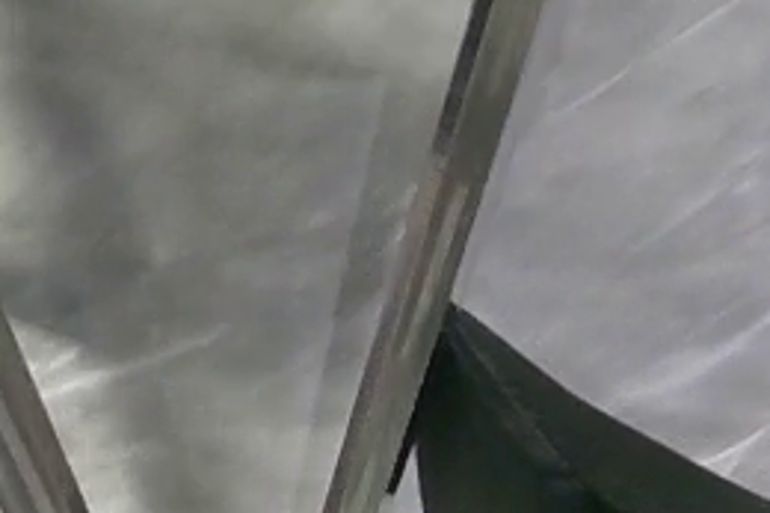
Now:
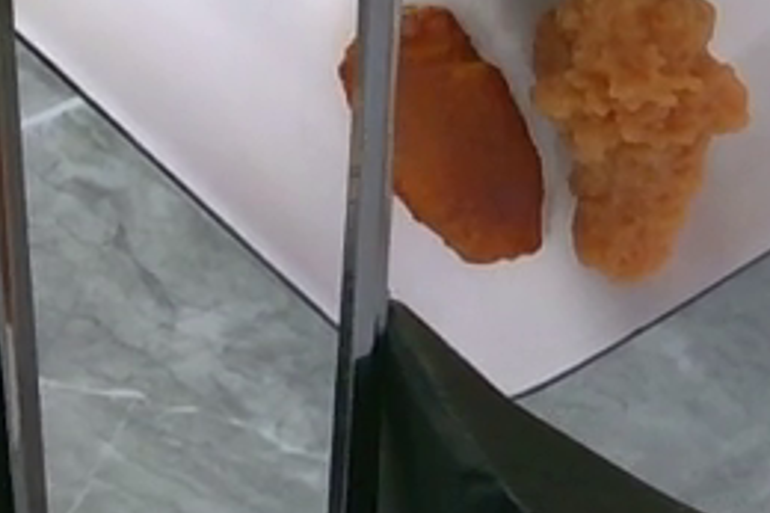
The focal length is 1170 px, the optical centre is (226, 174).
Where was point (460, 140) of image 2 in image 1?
out of view
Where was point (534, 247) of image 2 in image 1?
out of view
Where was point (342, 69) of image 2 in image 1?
out of view
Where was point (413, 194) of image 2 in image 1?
out of view
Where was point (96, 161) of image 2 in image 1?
out of view
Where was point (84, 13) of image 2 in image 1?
out of view
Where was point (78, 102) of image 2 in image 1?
out of view
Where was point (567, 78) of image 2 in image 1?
out of view
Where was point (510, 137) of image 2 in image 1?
out of view
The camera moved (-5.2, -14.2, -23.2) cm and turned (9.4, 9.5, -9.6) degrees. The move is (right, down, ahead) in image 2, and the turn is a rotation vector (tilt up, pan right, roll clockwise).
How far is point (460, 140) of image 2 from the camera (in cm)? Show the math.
In image 1: out of view, so can't triangulate
Depth ≈ 24.5 cm
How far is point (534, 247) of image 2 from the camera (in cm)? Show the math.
In image 1: out of view, so can't triangulate
Depth ≈ 26.1 cm
